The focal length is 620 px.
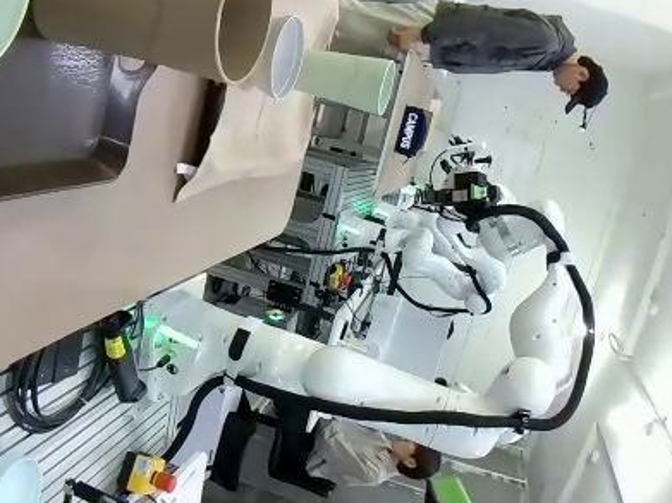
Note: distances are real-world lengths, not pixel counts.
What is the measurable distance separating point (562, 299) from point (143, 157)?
99.4cm

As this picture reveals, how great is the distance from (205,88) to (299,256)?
1.921 m

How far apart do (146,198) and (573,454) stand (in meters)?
4.416

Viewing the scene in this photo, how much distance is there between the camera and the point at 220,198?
2.864 ft

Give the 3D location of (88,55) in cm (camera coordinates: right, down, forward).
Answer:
(-20.8, -16.9, 48.4)

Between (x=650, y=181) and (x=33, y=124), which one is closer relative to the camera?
(x=33, y=124)

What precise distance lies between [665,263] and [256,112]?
3.610 meters

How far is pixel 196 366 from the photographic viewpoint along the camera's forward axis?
108.0 centimetres

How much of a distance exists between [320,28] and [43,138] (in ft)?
2.162

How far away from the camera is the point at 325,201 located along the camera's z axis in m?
2.550

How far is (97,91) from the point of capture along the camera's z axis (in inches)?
20.13

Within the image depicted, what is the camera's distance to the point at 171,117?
2.181ft

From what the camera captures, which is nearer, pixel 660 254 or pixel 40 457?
pixel 40 457

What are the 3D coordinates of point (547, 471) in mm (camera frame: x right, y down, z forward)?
(1735, 1769, 4668)

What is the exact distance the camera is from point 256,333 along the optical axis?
42.66 inches

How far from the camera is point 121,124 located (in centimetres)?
54.3

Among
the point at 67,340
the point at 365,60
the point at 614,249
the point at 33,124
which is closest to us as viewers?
the point at 33,124

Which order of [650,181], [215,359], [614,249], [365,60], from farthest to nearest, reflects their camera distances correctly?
[614,249] → [650,181] → [215,359] → [365,60]

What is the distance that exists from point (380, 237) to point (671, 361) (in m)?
1.923

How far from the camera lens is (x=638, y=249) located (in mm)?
4186

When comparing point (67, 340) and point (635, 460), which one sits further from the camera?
point (635, 460)

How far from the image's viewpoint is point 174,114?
66.9cm

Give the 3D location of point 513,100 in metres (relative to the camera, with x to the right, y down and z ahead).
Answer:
(1.499, -1.298, 5.071)
